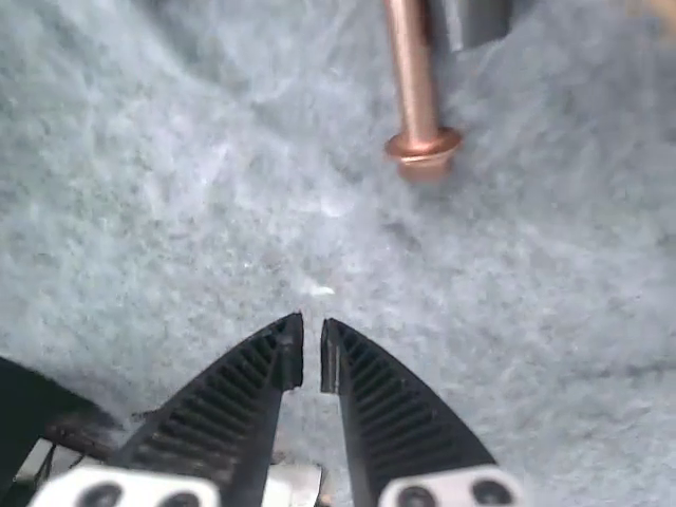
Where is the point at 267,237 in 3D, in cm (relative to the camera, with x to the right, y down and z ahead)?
(-2.8, -0.6, 16.5)

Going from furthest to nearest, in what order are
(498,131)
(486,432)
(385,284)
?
(486,432)
(385,284)
(498,131)

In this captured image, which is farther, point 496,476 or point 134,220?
point 134,220

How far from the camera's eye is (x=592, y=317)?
0.576ft

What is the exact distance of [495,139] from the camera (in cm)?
13.7

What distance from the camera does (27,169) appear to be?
156 mm

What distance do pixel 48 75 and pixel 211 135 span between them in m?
0.048

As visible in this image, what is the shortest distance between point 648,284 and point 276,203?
5.11 inches

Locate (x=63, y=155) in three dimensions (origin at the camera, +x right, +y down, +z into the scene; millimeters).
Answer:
(-91, -31, 152)

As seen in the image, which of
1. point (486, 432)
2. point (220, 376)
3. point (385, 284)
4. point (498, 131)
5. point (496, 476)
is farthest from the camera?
point (486, 432)

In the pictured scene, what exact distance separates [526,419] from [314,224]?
13.7 cm

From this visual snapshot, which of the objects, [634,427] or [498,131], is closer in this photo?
[498,131]

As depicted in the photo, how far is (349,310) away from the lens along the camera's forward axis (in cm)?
18.4

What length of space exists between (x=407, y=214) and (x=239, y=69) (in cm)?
6.7

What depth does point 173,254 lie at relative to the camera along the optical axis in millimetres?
174

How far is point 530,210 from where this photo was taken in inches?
5.92

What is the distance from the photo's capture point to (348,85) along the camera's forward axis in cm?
13.1

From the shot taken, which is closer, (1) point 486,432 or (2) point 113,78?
(2) point 113,78

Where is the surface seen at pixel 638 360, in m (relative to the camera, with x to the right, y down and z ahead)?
(0.113, 0.042, 0.187)

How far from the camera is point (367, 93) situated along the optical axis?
5.18 inches

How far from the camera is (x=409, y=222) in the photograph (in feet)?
0.515

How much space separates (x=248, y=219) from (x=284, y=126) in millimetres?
37

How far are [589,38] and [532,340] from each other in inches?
4.37
